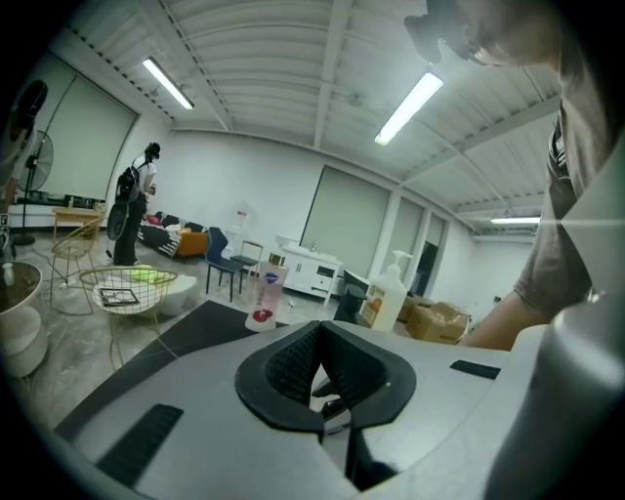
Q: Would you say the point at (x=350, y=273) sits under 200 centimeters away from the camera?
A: no
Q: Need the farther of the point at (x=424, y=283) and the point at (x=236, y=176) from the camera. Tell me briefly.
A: The point at (x=424, y=283), I'd say.
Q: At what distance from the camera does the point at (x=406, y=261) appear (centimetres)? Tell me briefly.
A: Close to 322 centimeters.
